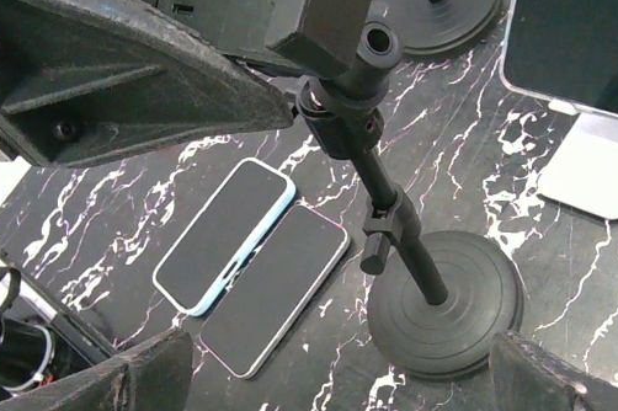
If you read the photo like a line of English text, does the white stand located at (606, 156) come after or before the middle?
After.

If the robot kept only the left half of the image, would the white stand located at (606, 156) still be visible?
No.

